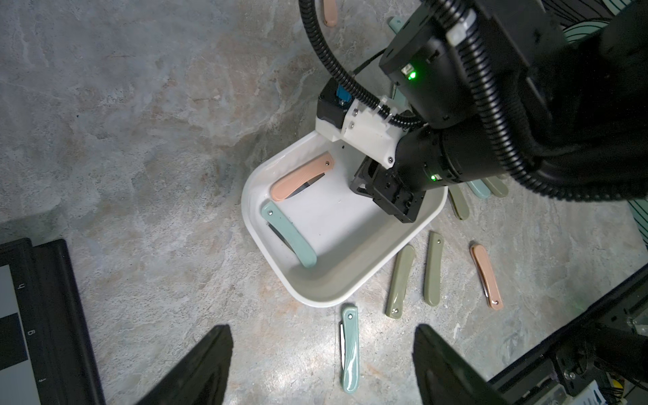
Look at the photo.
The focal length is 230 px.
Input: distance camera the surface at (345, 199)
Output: 325 mm
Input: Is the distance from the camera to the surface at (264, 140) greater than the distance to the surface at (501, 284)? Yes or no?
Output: no
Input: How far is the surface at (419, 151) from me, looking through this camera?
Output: 204 mm
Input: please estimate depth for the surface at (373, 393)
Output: 298 mm
